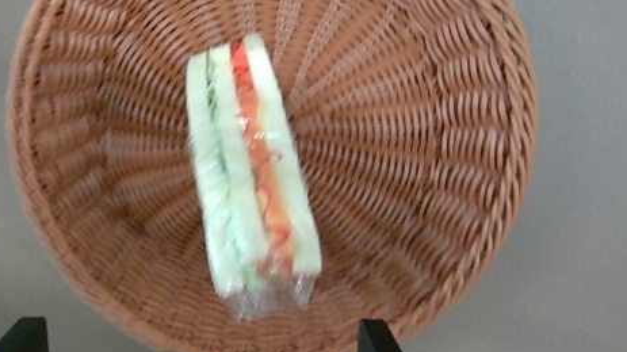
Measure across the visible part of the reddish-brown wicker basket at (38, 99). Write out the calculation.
True span ≈ 29.2 cm
Edges: (8, 114), (535, 114)
Span in the image = 535 − 8 = 527 px
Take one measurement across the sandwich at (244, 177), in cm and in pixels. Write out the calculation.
True span ≈ 5.2 cm
Edges: (198, 188), (300, 165)
Span in the image = √((300 − 198)² + (188 − 165)²) = 105 px
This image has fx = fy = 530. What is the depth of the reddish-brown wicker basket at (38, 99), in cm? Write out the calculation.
Distance = focal length × true span ÷ span in the image = 530 × 29.2 ÷ 527 = 29.4 cm
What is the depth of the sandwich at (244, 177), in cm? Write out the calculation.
Distance = focal length × true span ÷ span in the image = 530 × 5.2 ÷ 105 = 26.2 cm
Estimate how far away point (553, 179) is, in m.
0.33
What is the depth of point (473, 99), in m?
0.30
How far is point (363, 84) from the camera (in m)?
0.32
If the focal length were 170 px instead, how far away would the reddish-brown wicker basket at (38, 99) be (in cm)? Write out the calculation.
Distance = focal length × true span ÷ span in the image = 170 × 29.2 ÷ 527 = 9.4 cm
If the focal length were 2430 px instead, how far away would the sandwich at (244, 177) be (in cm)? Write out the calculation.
Distance = focal length × true span ÷ span in the image = 2430 × 5.2 ÷ 105 = 120.3 cm
